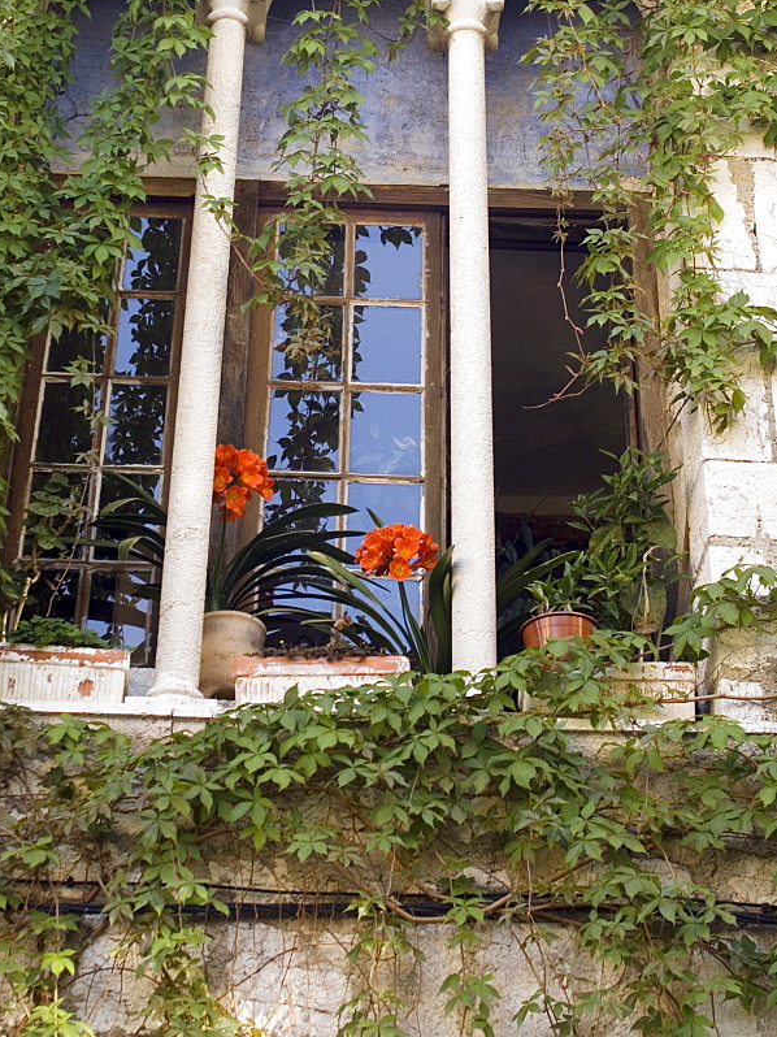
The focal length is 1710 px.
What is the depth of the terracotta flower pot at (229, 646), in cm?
499.6
